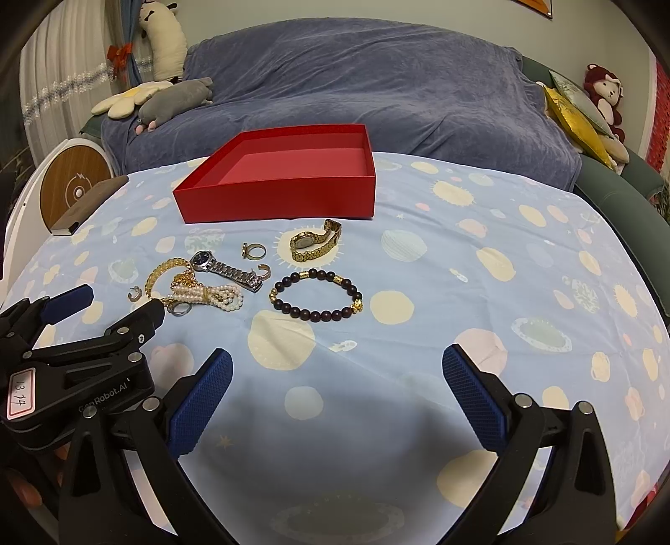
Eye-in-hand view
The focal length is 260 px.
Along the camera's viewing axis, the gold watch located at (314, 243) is 0.26 metres out.
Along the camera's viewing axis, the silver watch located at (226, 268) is 0.23 metres out.
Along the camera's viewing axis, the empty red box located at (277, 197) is 0.26 metres out.
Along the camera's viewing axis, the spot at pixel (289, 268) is 0.23 metres out.
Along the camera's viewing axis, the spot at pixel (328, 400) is 0.15 metres out.
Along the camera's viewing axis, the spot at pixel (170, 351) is 0.17 metres out.
